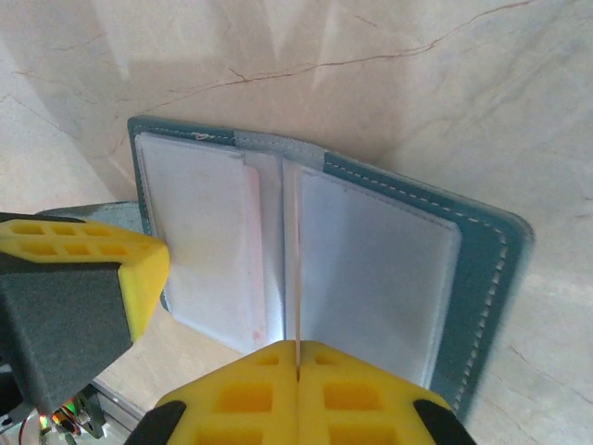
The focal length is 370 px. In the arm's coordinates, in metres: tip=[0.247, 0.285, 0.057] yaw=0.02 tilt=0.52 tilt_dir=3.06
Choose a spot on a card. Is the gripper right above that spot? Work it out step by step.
Card: pixel (296, 279)
Spot straight below the gripper: (350, 292)
Error right in the picture ≈ -0.019 m
Error up in the picture ≈ -0.001 m
Picture right, in the arm's axes = (cos(yaw), sin(yaw)) = (cos(0.02), sin(0.02)) = (1.000, 0.020)
Picture up, in the arm's axes = (-sin(yaw), cos(yaw)) = (-0.020, 1.000)
Move = error right × picture right + error up × picture up = -0.019 × (1.000, 0.020) + (-0.001) × (-0.020, 1.000) = (-0.019, -0.001) m
Target = tip + move = (0.247, 0.285) + (-0.019, -0.001) = (0.228, 0.284) m
Distance to move = √((-0.019)² + (-0.001)²) = 0.019 m
Lined up (within 0.02 m)? 0.019 < 0.02, so yes
